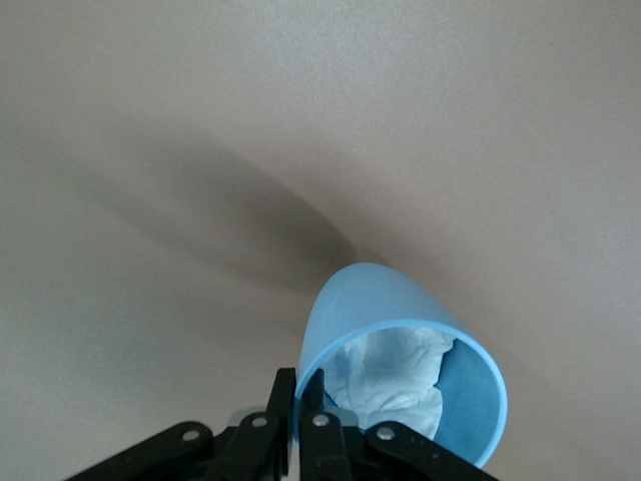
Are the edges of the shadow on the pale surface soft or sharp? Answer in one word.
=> Soft
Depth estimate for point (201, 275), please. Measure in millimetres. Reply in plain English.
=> By my estimate, point (201, 275) is 267 millimetres from the camera.
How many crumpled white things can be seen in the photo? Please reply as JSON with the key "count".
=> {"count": 1}
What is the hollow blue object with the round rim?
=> It is a blue cup.
